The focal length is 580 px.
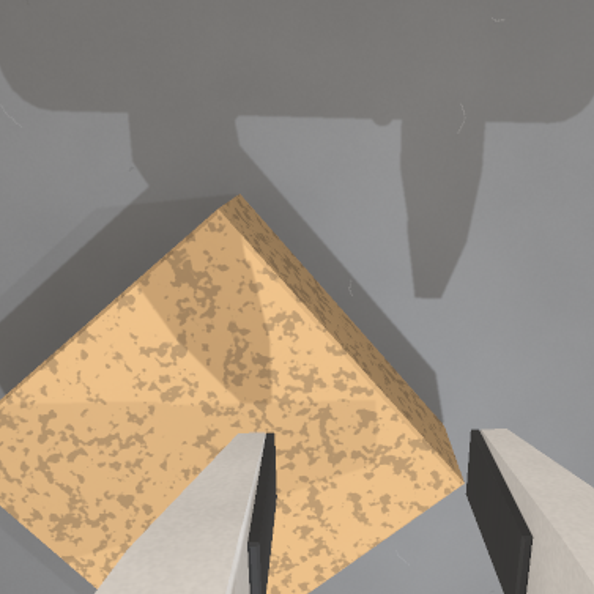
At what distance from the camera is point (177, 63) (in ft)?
0.461

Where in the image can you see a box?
(200,386)

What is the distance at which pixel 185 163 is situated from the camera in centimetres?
14.7

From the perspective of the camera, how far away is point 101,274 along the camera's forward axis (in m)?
0.157

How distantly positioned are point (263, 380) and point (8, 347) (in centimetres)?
7.9

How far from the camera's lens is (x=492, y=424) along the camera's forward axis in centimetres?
16.2

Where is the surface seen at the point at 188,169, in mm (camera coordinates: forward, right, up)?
(148, -27, 32)

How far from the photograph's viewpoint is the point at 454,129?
0.459ft

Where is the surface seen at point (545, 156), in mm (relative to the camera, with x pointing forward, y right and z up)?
(140, 63, 35)

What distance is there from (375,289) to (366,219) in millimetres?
19

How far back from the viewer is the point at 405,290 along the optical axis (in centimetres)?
15.3

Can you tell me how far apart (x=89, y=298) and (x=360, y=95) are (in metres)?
0.089

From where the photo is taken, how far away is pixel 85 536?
0.479 feet

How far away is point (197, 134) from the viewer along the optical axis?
14.5 centimetres
